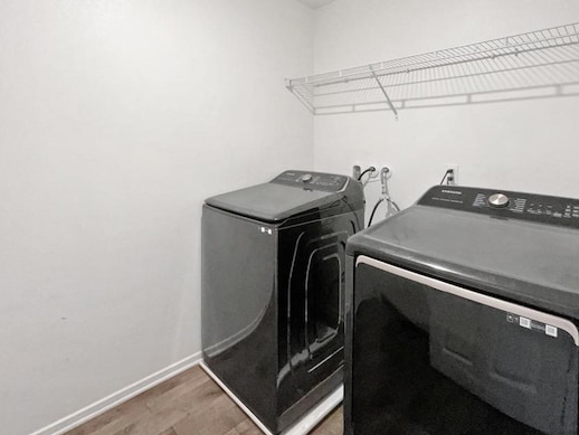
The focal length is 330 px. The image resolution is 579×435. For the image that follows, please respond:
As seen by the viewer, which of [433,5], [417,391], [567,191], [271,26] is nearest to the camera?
[417,391]

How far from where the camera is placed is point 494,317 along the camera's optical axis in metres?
0.81

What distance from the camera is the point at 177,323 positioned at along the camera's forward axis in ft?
6.66

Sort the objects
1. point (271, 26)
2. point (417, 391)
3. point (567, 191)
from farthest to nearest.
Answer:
point (271, 26), point (567, 191), point (417, 391)

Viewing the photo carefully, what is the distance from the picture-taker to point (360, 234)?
1.17 metres

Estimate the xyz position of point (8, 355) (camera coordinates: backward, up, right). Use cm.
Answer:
(-149, -61, -124)

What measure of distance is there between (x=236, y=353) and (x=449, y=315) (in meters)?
1.27

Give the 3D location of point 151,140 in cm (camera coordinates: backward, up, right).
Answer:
(-180, 42, -75)

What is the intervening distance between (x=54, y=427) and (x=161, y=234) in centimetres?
105

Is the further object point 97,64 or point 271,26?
point 271,26

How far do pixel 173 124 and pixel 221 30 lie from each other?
2.23 feet

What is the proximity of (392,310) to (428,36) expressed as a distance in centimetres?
166

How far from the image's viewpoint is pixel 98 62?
5.21ft

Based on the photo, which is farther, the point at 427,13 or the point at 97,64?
the point at 427,13

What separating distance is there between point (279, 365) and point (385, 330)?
0.70 meters

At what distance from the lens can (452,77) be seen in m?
1.81

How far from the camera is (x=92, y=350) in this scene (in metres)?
1.72

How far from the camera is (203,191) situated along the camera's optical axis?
2.05m

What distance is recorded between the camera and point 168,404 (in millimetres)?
1820

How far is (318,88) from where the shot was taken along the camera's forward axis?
2566 millimetres

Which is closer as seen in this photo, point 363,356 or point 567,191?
point 363,356

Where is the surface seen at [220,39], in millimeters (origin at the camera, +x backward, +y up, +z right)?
(-2017, 1090, -418)

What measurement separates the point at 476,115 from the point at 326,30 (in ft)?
4.41
